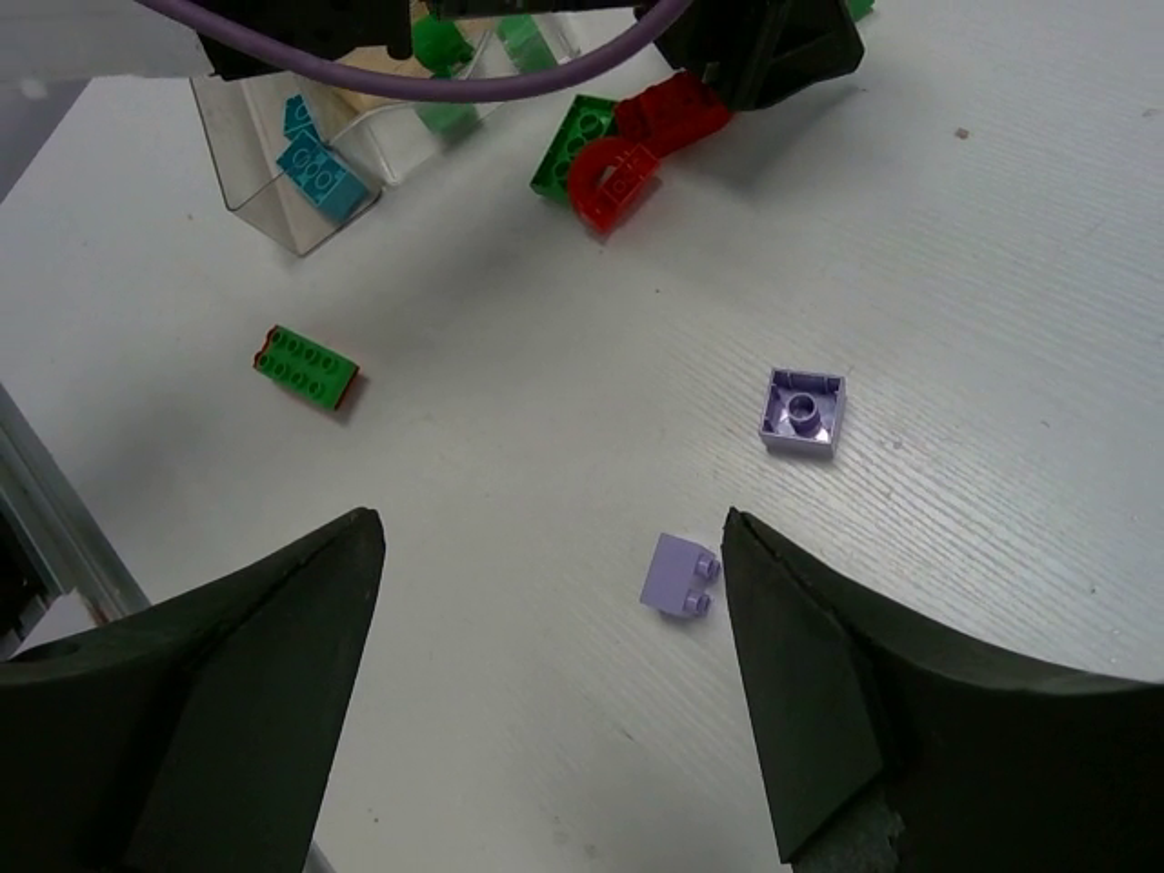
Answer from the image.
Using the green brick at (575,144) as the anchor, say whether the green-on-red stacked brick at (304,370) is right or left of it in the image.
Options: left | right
left
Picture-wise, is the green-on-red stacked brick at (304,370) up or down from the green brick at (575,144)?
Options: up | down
down
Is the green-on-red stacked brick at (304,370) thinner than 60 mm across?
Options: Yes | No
Yes
